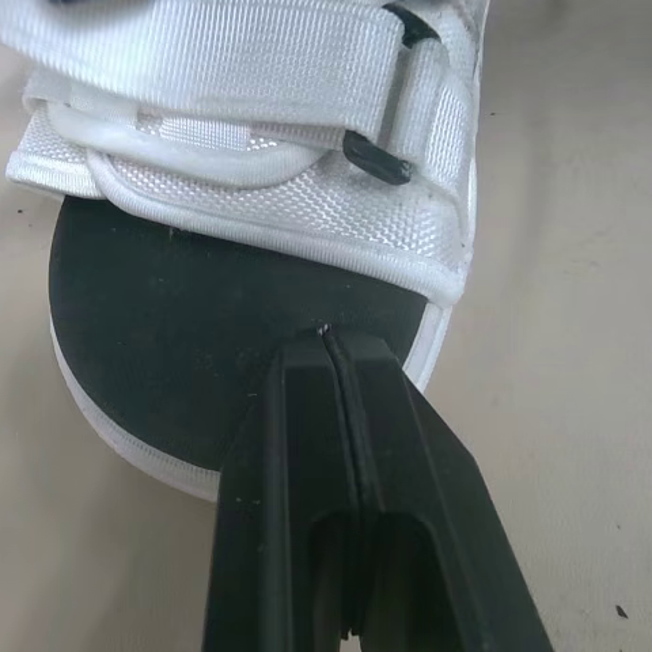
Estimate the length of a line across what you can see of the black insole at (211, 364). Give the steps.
True span ≈ 4.1 cm
Opposite edges: (184, 460), (246, 246)
Span in the image = √((246 − 184)² + (460 − 246)²) = 223 px
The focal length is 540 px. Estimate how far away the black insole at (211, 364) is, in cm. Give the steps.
Distance = focal length × true span / span in the image = 540 × 4.1 / 223 = 9.9 cm
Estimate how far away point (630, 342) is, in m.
0.11
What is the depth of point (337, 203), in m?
0.10
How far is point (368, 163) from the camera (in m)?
0.09
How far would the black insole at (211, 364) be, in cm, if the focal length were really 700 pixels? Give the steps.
Distance = focal length × true span / span in the image = 700 × 4.1 / 223 = 12.9 cm
